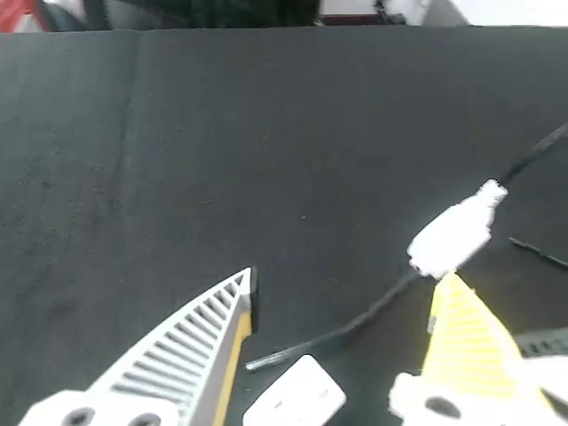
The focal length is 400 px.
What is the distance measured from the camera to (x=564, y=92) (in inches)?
15.73

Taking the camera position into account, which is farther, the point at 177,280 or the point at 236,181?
the point at 236,181

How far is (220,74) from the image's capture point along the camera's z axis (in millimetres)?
383

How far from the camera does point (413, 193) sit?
12.53 inches

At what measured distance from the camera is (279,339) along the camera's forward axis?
0.249 m

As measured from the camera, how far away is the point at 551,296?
0.905 ft

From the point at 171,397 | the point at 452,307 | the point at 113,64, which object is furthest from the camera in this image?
the point at 113,64

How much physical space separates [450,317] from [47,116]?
1.155 feet

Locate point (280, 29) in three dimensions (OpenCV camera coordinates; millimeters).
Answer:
(6, -190, 431)

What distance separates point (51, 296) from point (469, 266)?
11.05 inches

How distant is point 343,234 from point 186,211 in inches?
4.55

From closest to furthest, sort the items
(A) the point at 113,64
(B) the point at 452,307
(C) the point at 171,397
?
1. (C) the point at 171,397
2. (B) the point at 452,307
3. (A) the point at 113,64

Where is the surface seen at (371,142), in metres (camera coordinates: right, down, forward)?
(0.083, -0.056, 0.346)

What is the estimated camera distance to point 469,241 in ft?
0.924

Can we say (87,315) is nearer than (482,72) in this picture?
Yes

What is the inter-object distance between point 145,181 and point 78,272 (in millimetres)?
81

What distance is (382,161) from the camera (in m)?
0.335

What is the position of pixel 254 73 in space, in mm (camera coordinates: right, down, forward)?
(-20, -129, 387)

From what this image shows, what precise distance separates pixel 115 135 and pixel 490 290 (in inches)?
12.06

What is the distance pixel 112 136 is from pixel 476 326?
31.0 centimetres

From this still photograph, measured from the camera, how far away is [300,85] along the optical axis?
1.253 feet

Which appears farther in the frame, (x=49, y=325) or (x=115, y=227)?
(x=115, y=227)

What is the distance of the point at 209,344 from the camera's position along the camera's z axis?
9.3cm
